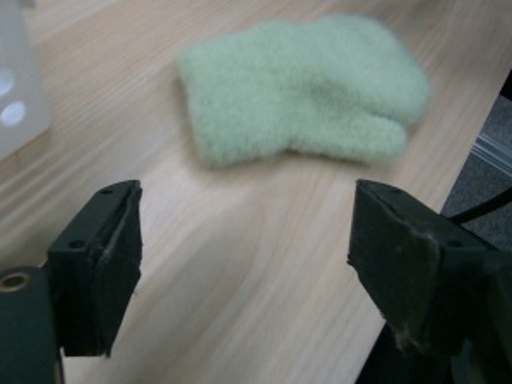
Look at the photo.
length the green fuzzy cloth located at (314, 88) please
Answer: Around 11.2 cm, longest side.
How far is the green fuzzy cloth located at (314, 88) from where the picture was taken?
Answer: It's about 15.6 cm away.
